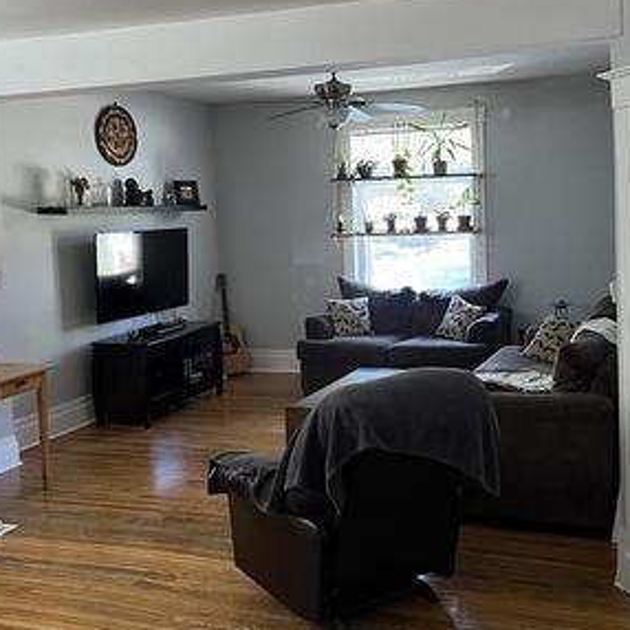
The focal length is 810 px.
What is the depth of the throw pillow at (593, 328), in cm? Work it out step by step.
Opposite edges: (571, 336), (617, 340)
Physical size ≈ 26.3 cm
Apparent size = √((617 − 571)² + (340 − 336)²) = 46 px
Depth = focal length × physical size / apparent size = 810 × 26.3 / 46 = 463.1 cm
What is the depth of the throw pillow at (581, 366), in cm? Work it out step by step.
Opposite edges: (556, 362), (615, 362)
Physical size ≈ 29.1 cm
Apparent size = 615 − 556 = 59 px
Depth = focal length × physical size / apparent size = 810 × 29.1 / 59 = 399.5 cm
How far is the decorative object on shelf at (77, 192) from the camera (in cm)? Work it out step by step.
Opposite edges: (78, 176), (78, 208)
Physical size ≈ 24.3 cm
Apparent size = 208 − 176 = 32 px
Depth = focal length × physical size / apparent size = 810 × 24.3 / 32 = 615.1 cm
